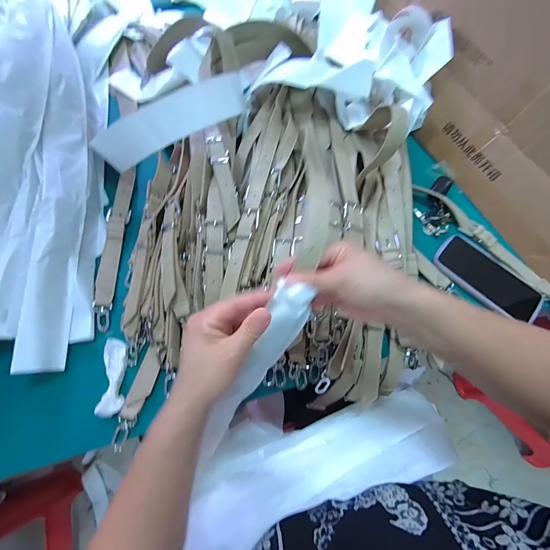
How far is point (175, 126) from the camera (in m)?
0.43
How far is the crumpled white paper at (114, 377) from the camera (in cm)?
37.6
